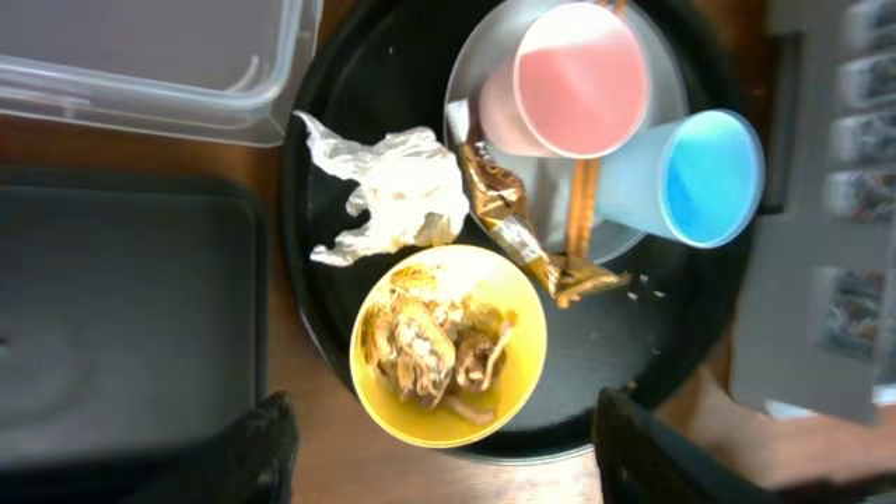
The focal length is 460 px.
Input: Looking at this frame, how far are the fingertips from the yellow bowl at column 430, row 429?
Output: 7.7 inches
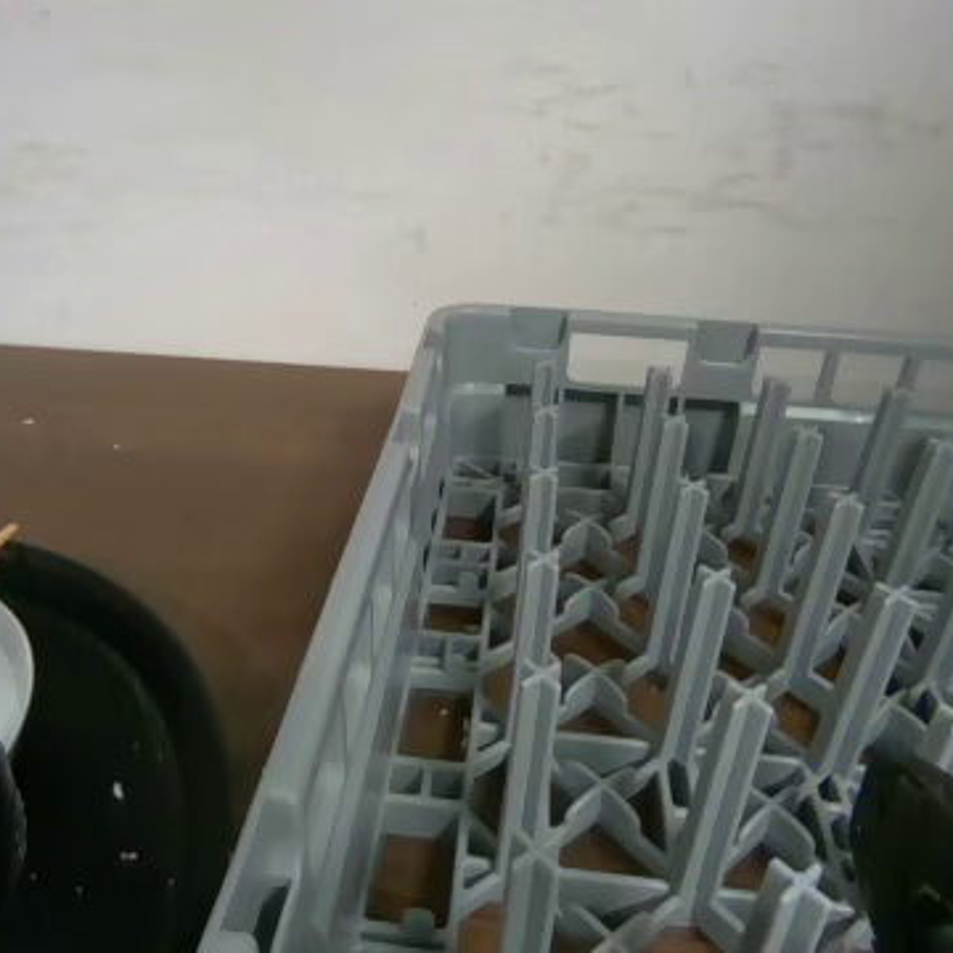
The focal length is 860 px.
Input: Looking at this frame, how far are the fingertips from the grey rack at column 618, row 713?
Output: 9.3 inches
